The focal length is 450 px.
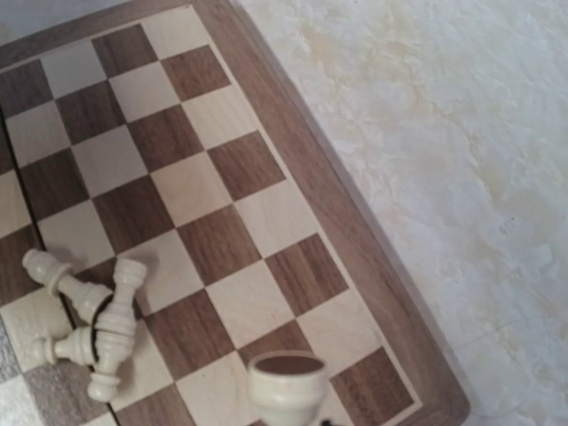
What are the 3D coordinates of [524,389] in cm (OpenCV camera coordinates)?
(14.0, 10.0, 23.0)

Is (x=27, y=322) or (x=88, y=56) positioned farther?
(x=88, y=56)

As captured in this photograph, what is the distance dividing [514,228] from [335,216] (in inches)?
5.01

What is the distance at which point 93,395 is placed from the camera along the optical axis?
0.538 ft

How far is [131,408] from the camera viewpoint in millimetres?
175

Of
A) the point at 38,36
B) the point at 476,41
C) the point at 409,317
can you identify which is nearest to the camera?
the point at 409,317

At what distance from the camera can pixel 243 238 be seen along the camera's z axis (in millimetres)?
209

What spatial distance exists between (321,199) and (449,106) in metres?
0.131

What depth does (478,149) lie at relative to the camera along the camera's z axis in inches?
11.01

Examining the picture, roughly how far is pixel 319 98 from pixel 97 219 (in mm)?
149

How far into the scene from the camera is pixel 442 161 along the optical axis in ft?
0.892

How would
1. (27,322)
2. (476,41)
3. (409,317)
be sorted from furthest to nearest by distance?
(476,41), (409,317), (27,322)

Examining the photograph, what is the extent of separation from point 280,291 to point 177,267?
4.8 centimetres

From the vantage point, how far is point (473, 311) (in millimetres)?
241

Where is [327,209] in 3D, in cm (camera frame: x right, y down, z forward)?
(2.4, -0.2, 22.1)

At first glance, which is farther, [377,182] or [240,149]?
[377,182]

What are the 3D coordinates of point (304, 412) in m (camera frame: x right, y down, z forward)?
(0.005, 0.038, 0.082)

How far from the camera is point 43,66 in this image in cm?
22.3

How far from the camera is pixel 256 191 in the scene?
218mm

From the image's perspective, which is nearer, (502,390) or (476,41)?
(502,390)

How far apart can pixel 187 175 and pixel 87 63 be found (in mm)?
88

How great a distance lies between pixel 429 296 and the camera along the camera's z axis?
240 millimetres

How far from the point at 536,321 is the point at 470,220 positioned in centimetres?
7.3
